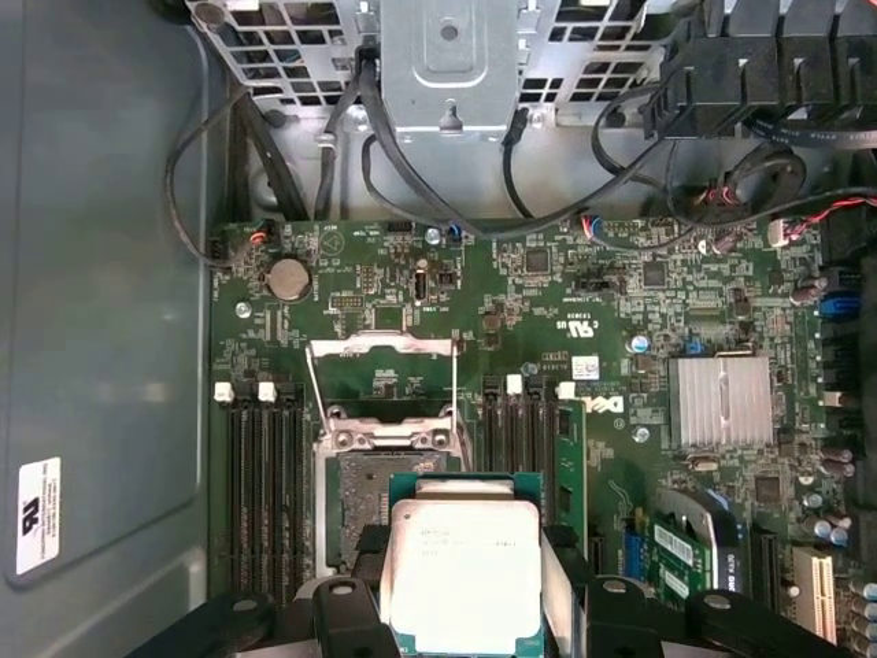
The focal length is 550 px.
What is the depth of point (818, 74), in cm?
19.8
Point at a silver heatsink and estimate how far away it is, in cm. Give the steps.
Position in the image: (720, 396)
Edge pixels: (672, 404), (770, 399)
Size in pixels = √((770 − 672)² + (404 − 399)²) = 98 px
Physical size ≈ 4.5 cm
Distance = focal length × physical size ÷ size in pixels = 550 × 4.5 ÷ 98 = 25.3 cm
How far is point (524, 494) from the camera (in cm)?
16.4
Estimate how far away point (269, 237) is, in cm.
25.5
